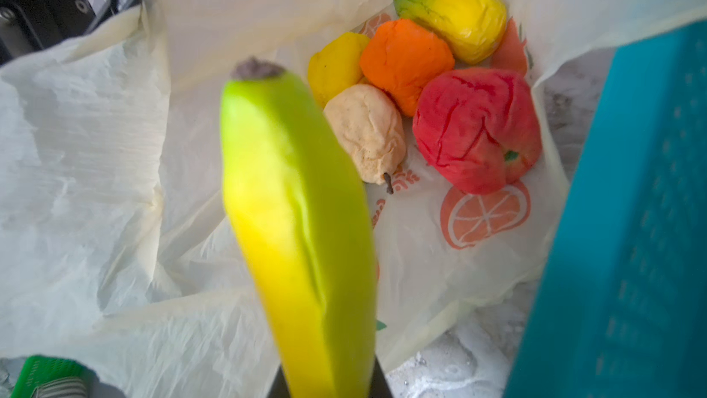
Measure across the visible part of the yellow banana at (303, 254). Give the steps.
Actual size ≈ 2.8 cm
Edge pixels: (250, 273), (372, 231)
Size in the image = √((372 - 250)² + (273 - 231)²) = 129 px
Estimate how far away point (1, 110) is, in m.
0.118
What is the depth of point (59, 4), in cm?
14.2
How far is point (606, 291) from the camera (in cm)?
7.5
